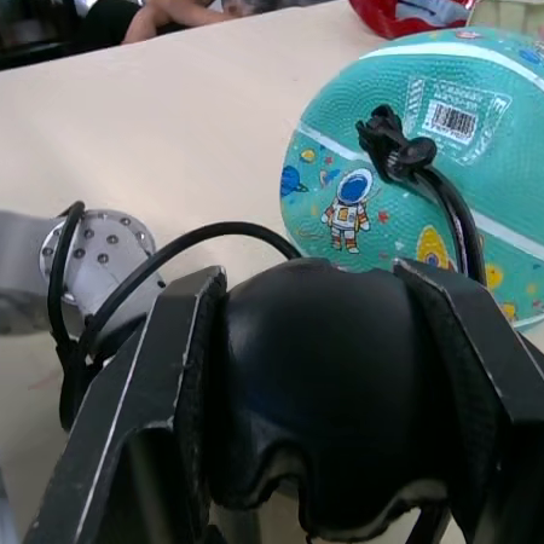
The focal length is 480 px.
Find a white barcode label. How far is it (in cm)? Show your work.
Location: (446, 120)
Edge pixels: (427, 113), (475, 131)
Apparent size = sqrt((475 - 427)^2 + (131 - 113)^2) = 51 px
Physical size: about 2.3 cm
Distance = focal length * physical size / apparent size = 480 * 2.3 / 51 = 21.6 cm
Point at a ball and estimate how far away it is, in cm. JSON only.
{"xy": [521, 126], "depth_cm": 20.6}
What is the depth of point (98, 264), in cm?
22.3
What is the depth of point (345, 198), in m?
0.249
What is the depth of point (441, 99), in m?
0.223
